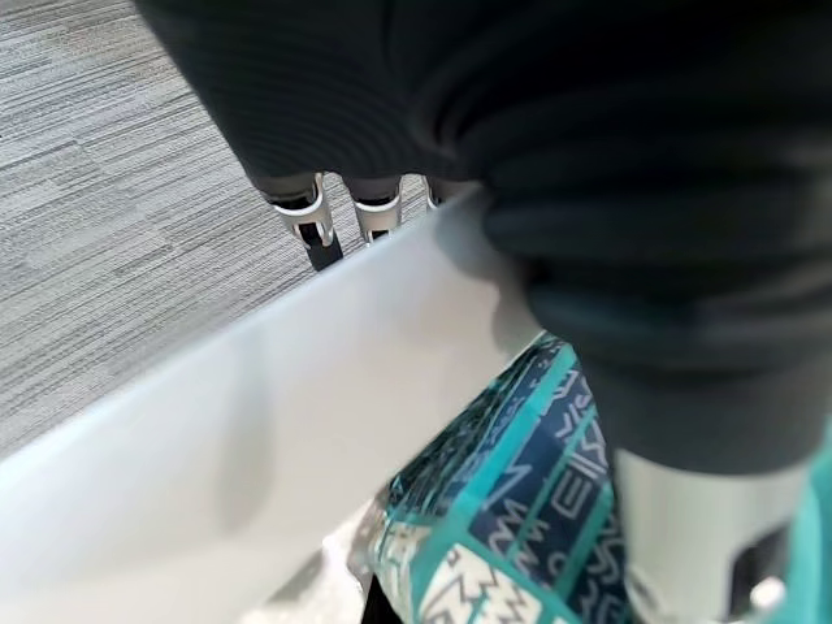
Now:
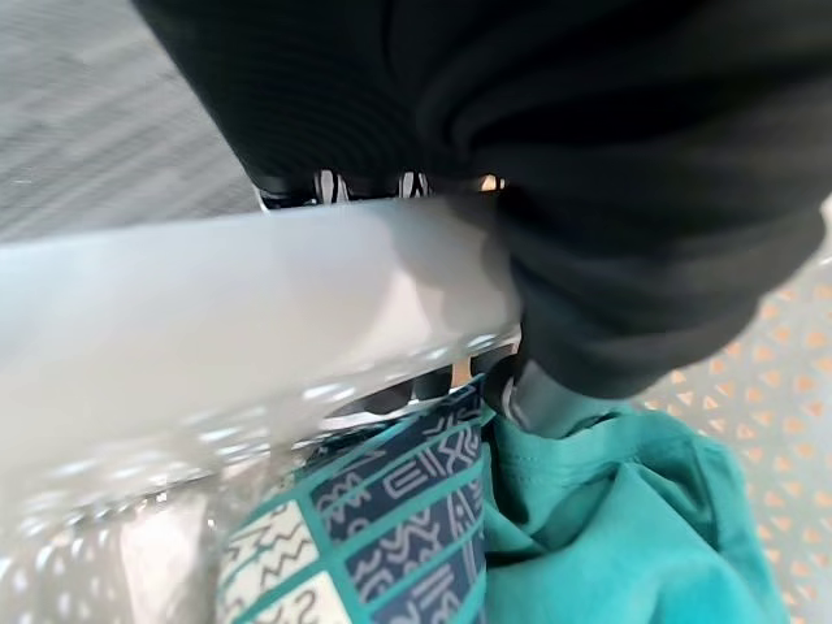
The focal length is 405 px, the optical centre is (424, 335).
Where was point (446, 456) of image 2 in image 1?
moved
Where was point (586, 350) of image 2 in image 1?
on the gripper
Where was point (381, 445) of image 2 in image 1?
moved
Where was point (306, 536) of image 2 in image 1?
moved
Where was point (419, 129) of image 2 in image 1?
on the gripper
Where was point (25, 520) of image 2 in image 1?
out of view
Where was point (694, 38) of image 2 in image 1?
on the gripper
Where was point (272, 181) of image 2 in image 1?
on the gripper
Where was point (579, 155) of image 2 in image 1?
on the gripper
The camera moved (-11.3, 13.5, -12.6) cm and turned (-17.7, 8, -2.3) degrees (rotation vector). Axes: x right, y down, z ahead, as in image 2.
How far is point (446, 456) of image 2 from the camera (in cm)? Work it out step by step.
Match in image 1: it moved, so can't triangulate
Estimated depth ≈ 9.3 cm
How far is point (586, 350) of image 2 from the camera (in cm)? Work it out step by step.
Match in image 1: it moves with the camera, so can't triangulate
Estimated depth ≈ 7.6 cm
